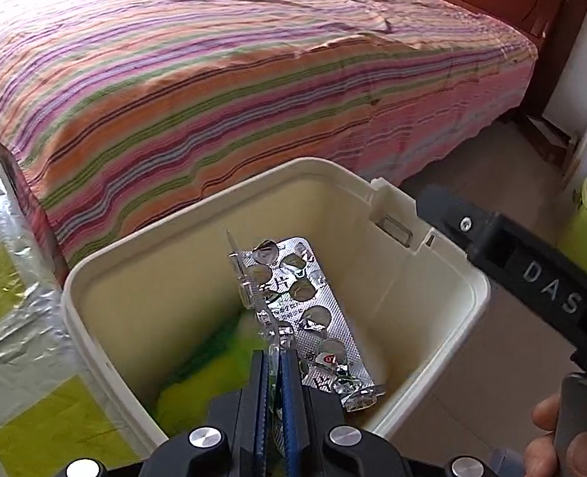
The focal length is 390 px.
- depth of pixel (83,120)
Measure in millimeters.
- Pixel (83,120) appears at a camera distance of 312 millimetres.
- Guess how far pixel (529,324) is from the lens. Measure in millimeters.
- The camera sees pixel (529,324) at a depth of 858 millimetres.
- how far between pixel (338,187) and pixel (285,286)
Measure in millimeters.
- Measured point to point, pixel (338,187) and pixel (285,286) are 164 millimetres apart.
